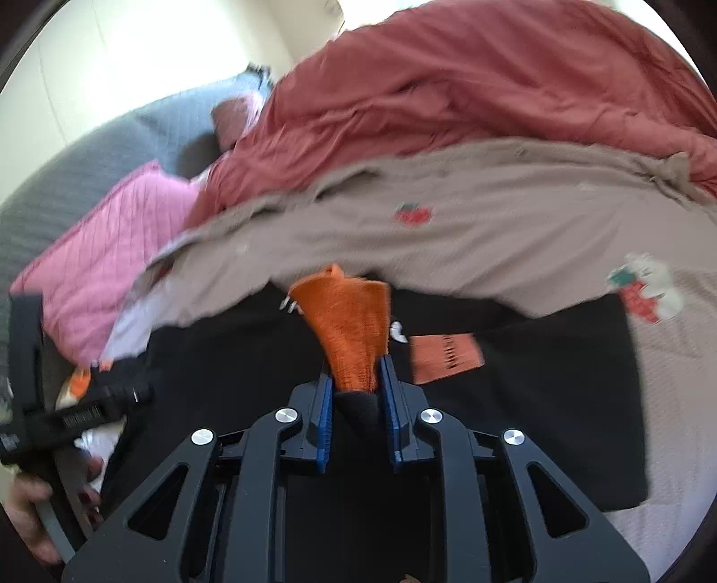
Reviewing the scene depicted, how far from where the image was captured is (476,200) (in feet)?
1.082

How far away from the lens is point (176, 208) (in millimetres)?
656

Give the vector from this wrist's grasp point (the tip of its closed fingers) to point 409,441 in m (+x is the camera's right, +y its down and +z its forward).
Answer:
(0.014, 0.005, -0.060)

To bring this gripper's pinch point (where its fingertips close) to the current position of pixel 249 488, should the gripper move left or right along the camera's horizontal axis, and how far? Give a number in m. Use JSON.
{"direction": "left", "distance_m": 0.025}

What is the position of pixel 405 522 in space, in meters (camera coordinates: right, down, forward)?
(0.030, 0.138, 0.122)

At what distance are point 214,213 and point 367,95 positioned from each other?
21.98 inches

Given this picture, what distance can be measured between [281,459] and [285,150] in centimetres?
59.4

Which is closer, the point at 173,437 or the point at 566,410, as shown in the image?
the point at 566,410

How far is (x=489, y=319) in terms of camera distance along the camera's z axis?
0.202m

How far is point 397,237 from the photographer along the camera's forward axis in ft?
1.079

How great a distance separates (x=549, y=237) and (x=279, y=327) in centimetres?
31.3

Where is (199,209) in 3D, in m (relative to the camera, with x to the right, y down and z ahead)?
(-0.470, -0.256, 0.697)

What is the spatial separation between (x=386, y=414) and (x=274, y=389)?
0.168 meters

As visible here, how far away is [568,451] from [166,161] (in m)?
1.290

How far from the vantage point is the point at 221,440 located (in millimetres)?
67

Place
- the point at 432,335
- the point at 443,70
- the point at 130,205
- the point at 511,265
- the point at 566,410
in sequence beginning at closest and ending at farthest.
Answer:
the point at 566,410
the point at 432,335
the point at 511,265
the point at 443,70
the point at 130,205

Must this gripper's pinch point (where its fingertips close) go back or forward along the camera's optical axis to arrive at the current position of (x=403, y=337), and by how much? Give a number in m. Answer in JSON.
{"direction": "forward", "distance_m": 0.087}

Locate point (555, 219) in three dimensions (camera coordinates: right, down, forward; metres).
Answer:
(0.241, -0.091, 0.259)

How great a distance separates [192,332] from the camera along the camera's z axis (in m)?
0.331

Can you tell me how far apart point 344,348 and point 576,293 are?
0.220m

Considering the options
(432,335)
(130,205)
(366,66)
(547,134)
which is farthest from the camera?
(130,205)

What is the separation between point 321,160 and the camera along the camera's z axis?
0.499m

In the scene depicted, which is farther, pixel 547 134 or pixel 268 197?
pixel 268 197

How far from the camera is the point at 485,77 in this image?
13.78 inches

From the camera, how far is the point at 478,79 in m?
0.350

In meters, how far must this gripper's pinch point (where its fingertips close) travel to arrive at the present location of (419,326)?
0.108

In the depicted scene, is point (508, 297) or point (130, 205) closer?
point (508, 297)
